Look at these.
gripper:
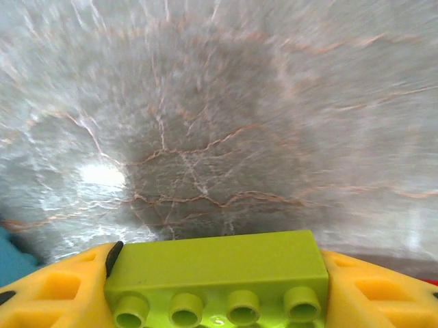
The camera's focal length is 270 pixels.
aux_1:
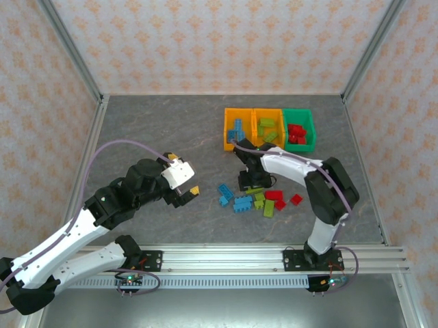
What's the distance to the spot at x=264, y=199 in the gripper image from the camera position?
10.3 cm

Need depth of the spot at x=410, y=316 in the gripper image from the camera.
5.6 cm

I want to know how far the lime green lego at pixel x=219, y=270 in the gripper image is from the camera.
7.5 cm

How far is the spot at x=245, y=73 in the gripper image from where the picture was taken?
8.5 cm

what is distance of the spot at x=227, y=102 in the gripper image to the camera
8.9 cm

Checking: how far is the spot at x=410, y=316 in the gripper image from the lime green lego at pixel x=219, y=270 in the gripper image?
4.5 cm

